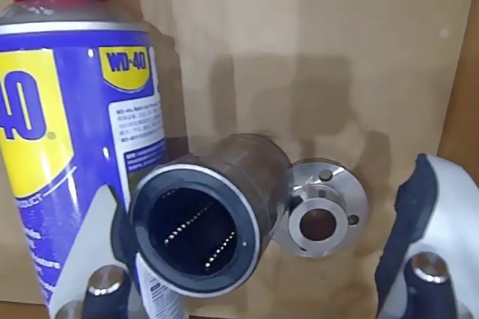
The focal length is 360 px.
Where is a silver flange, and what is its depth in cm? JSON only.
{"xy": [326, 212], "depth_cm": 18.0}
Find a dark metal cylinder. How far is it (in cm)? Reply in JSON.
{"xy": [204, 217], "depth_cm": 13.5}
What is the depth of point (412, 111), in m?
0.18
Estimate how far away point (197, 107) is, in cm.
17.7
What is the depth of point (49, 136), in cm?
12.2
